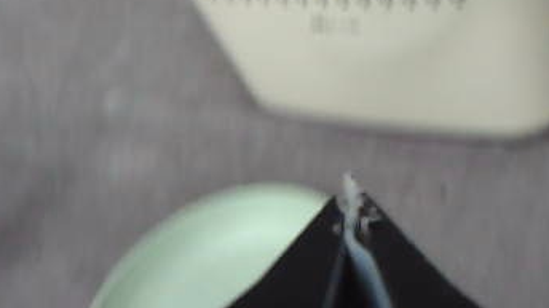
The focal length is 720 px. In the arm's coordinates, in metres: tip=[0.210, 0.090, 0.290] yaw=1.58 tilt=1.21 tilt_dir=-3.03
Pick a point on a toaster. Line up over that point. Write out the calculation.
Toaster: at (402, 37)
Spot straight below the gripper: below the picture
Gap right in the picture ~ -0.010 m
Gap up in the picture ~ 0.235 m
Picture right, in the arm's axes = (cos(yaw), sin(yaw)) = (cos(1.58), sin(1.58)) = (-0.009, 1.000)
Picture up, in the arm's axes = (-sin(yaw), cos(yaw)) = (-1.000, -0.009)
Move = gap right * picture right + gap up * picture up = -0.010 * (-0.009, 1.000) + 0.235 * (-1.000, -0.009) = (-0.235, -0.012) m
New position = tip + move = (0.210, 0.090) + (-0.235, -0.012) = (-0.025, 0.078) m
Distance to move = sqrt((-0.235)**2 + (-0.012)**2) = 0.235 m
Lined up already (within 0.02 m)? 0.235 >= 0.02, so no
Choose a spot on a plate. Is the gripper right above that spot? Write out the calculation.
Plate: at (213, 254)
Spot straight below the gripper: below the picture
Gap right in the picture ~ -0.162 m
Gap up in the picture ~ 0.187 m
Picture right, in the arm's axes = (cos(yaw), sin(yaw)) = (cos(1.58), sin(1.58)) = (-0.009, 1.000)
Picture up, in the arm's axes = (-sin(yaw), cos(yaw)) = (-1.000, -0.009)
Move = gap right * picture right + gap up * picture up = -0.162 * (-0.009, 1.000) + 0.187 * (-1.000, -0.009) = (-0.186, -0.164) m
New position = tip + move = (0.210, 0.090) + (-0.186, -0.164) = (0.024, -0.074) m
Distance to move = sqrt((-0.186)**2 + (-0.164)**2) = 0.248 m
Lined up (within 0.02 m)? 0.248 >= 0.02, so no
